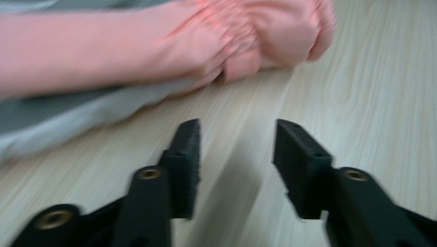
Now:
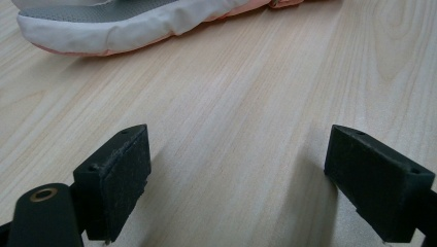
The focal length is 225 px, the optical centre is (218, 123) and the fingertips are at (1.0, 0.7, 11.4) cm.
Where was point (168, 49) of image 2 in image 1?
[96, 139]
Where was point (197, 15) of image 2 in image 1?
[126, 110]
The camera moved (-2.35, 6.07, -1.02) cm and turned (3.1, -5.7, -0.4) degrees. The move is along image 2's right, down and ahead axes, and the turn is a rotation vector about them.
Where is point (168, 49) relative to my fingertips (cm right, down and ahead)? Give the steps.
Match in image 1: (96, 139)
Lens distortion: small
Without the rotation = (96, 139) rotated by (-3.1, 5.7, 0.4) degrees = (123, 150)
Disparity in y = 150 − 49 = 101 px
Pixels from centre = 150 − 123 = 27 px
Depth = (focal length × move down − pixels from centre × move ahead) / disparity = (225 × 6.07 − 27 × (-1.02)) / 101 = (1365.75 − (-27.54)) / 101 = 1393.29 / 101 = 13.8 cm
Right of the camera = (x − centre x) × depth / focal length = (168 − 218) × 13.8 / 225 = -3.1 cm
Down from the camera = (y − centre y) × depth / focal length = (49 − 123) × 13.8 / 225 = -4.5 cm
Offset = (right, down, depth) − fingertips = (-3.1, -4.5, 13.8) − (1.0, 0.7, 11.4) = (-4.1, -5.2, 2.4) cm
Between the fingers? no
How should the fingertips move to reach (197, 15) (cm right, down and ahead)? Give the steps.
Match in image 1: (126, 110)
Lens distortion: small
Without the rotation = (126, 110) rotated by (-3.1, 5.7, 0.4) degrees = (151, 122)
Disparity in y = 122 − 15 = 107 px
Pixels from centre = 122 − 123 = -1 px
Depth = (focal length × move down − pixels from centre × move ahead) / disparity = (225 × 6.07 − (-1) × (-1.02)) / 107 = (1365.75 − 1.02) / 107 = 1364.73 / 107 = 12.8 cm
Right of the camera = (x − centre x) × depth / focal length = (197 − 218) × 12.8 / 225 = -1.2 cm
Down from the camera = (y − centre y) × depth / focal length = (15 − 123) × 12.8 / 225 = -6.1 cm
Offset = (right, down, depth) − fingertips = (-1.2, -6.1, 12.8) − (1.0, 0.7, 11.4) = (-2.2, -6.8, 1.4) cm
Between the fingers? no
